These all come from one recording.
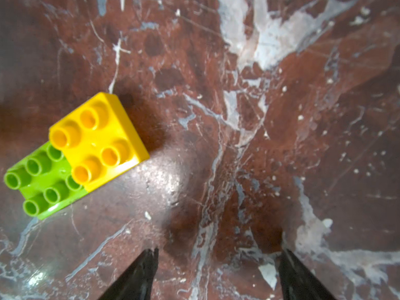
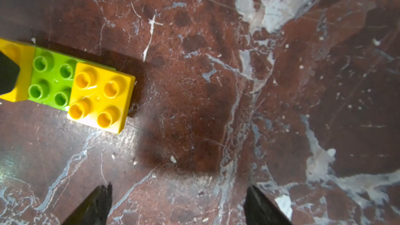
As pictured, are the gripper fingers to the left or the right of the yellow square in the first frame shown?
right
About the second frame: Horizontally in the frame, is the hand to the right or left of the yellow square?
right
